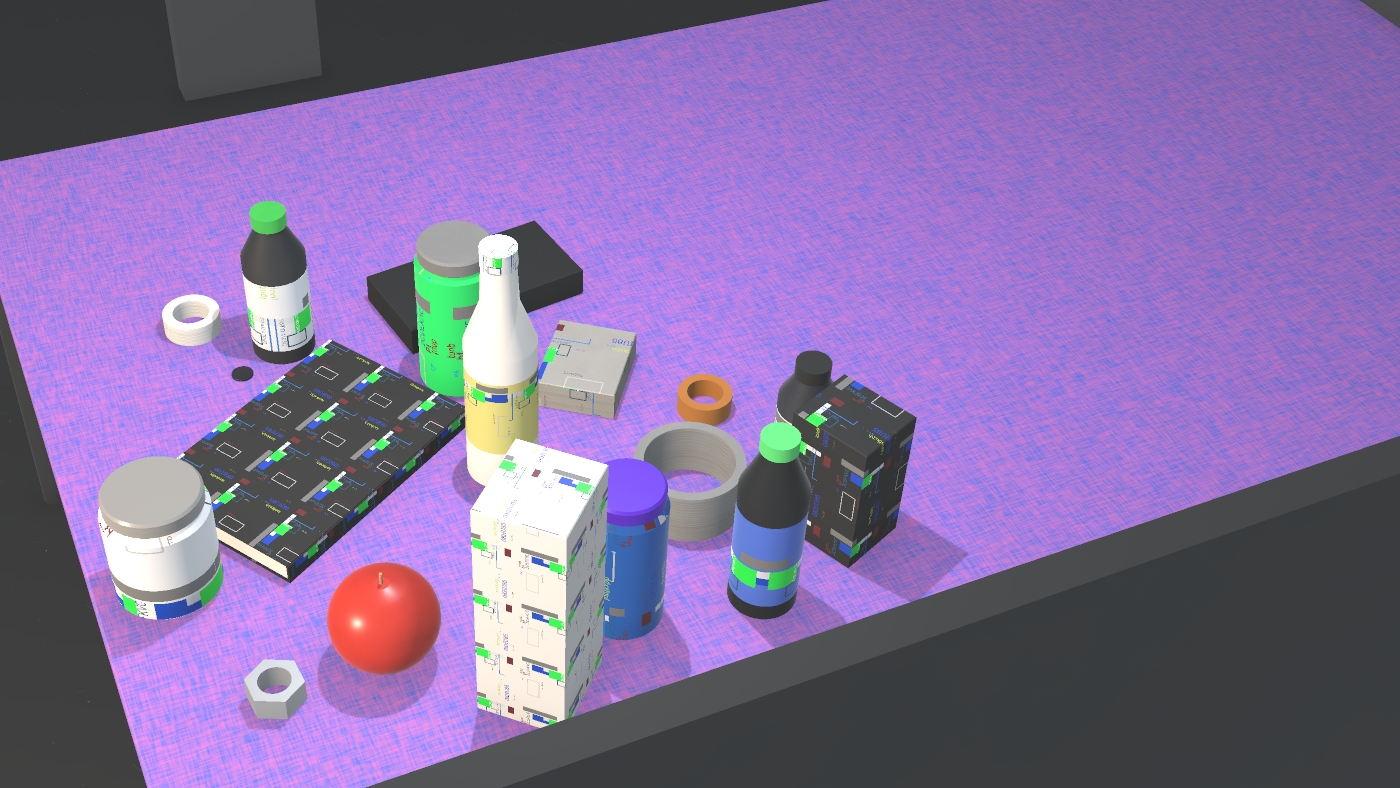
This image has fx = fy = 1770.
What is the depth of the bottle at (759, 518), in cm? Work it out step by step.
Physical span ~ 5.5 cm
Edge pixels: (734, 516), (806, 524)
Apparent span = sqrt((806 - 734)**2 + (524 - 516)**2) = 72 px
Depth = focal length * physical span / apparent span = 1770 * 5.5 / 72 = 135.2 cm
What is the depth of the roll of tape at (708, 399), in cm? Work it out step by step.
Physical span ~ 4.7 cm
Edge pixels: (677, 396), (731, 402)
Apparent span = sqrt((731 - 677)**2 + (402 - 396)**2) = 54 px
Depth = focal length * physical span / apparent span = 1770 * 4.7 / 54 = 154.1 cm
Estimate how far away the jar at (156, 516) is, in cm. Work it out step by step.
Physical span ~ 12.4 cm
Edge pixels: (142, 458), (180, 616)
Apparent span = sqrt((180 - 142)**2 + (616 - 458)**2) = 163 px
Depth = focal length * physical span / apparent span = 1770 * 12.4 / 163 = 134.7 cm
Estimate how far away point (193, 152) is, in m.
1.816
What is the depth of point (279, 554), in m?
1.387
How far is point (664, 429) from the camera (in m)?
1.477
